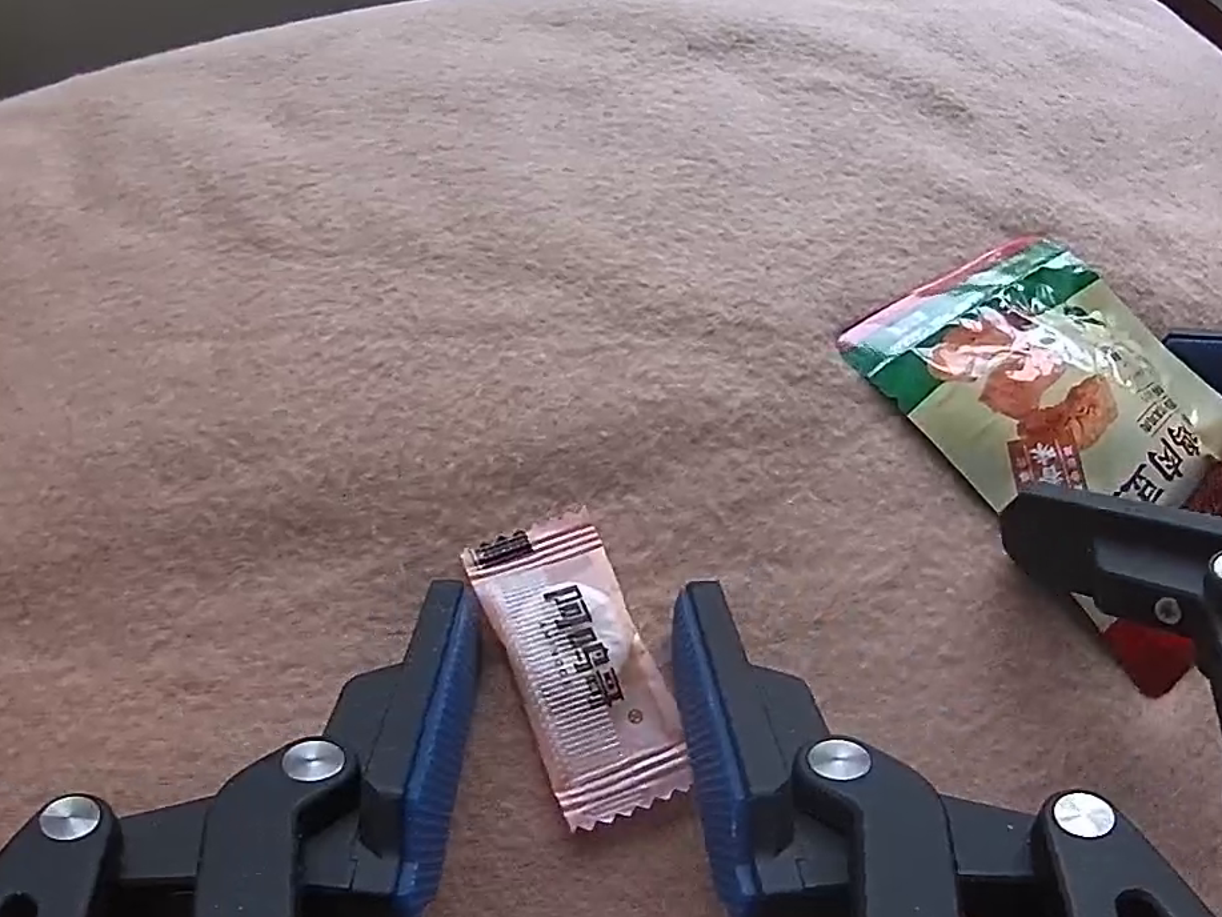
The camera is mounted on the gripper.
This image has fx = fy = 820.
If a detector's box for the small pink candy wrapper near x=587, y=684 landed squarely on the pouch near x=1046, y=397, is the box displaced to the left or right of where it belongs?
right
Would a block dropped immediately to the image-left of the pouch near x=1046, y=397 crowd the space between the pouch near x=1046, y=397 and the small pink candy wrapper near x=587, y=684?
yes
